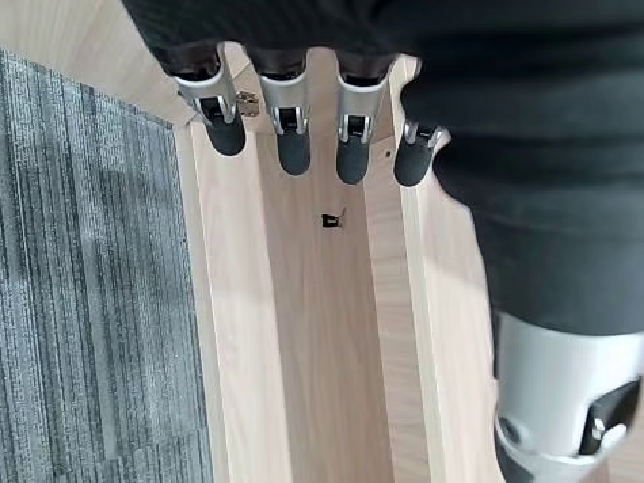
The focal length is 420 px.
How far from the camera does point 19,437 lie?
1.594ft

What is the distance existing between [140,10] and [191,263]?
58.8cm

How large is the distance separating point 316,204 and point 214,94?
59.9cm

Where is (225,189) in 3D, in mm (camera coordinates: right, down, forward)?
(-144, -77, 640)

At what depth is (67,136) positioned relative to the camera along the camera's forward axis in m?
0.570

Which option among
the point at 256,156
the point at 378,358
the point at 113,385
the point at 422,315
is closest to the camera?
the point at 422,315

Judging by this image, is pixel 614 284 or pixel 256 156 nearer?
pixel 614 284

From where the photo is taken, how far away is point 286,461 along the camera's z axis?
634 mm

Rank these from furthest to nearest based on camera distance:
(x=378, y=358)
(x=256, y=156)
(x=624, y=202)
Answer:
(x=378, y=358)
(x=256, y=156)
(x=624, y=202)

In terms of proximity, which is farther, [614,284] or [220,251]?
[220,251]

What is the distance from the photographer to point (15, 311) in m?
0.504

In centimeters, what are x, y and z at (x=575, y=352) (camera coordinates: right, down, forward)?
(3.8, 1.7, 6.3)

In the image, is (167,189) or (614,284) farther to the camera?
(167,189)

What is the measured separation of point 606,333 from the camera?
0.198ft

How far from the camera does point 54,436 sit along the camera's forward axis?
508 millimetres

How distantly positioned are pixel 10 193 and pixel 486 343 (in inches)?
22.10

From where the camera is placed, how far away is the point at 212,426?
61.2 cm

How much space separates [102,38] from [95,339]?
360 mm

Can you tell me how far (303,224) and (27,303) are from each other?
397mm

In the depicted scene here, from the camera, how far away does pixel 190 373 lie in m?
0.627

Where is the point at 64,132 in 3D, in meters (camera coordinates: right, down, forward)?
(-0.336, -0.141, 0.569)

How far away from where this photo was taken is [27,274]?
51.9 centimetres

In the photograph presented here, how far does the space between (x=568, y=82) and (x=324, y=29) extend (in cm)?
4.1
